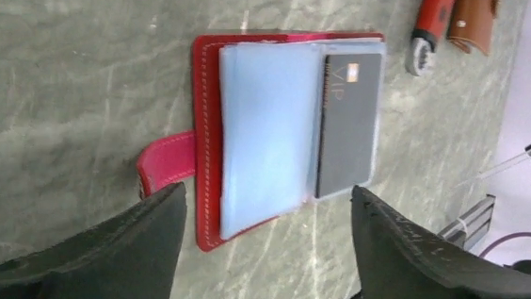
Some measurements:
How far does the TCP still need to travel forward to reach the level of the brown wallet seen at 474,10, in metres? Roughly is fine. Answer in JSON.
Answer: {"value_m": 0.27}
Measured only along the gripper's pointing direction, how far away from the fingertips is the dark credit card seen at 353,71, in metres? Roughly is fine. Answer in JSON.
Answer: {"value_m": 0.10}
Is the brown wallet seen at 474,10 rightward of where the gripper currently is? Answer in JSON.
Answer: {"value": true}
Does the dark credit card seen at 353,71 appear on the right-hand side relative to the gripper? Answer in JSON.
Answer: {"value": true}
